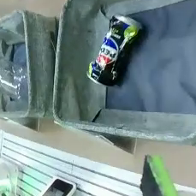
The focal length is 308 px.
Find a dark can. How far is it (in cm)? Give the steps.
Position in the image: (114, 49)
Endpoints: (99, 83), (129, 18)
Apparent size = sqrt((129 - 99)^2 + (83 - 18)^2) = 72 px
Actual size: about 11.3 cm
Depth = focal length * actual size / apparent size = 308 * 11.3 / 72 = 48.3 cm
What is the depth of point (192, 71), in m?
0.389
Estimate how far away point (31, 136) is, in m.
0.740
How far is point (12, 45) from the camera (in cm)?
86.9
